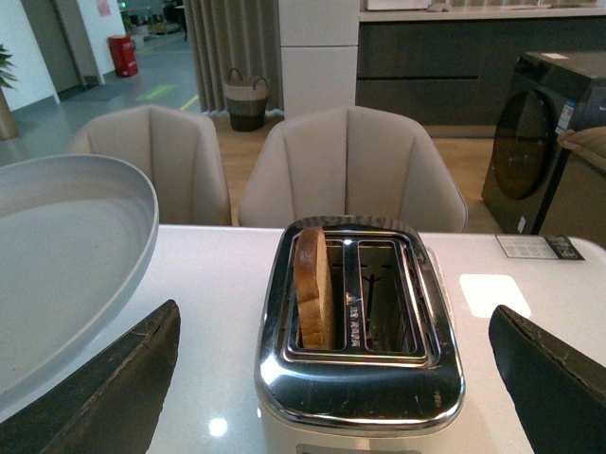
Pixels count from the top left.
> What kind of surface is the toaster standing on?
It is standing on a smooth white tabletop.
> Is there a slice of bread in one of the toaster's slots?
Yes, a slice of bread is sticking up in the left slot.
> please estimate depth for the chrome toaster near 360,379
I need it in cm. Digits only.
25.6
> distance camera the plate near 57,246
I need it in cm. Digits only.
24.0
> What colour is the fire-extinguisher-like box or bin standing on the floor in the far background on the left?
Red
> How far off is the bread near 312,285 from point 502,236? I need it in cm. Digits only.
58.0
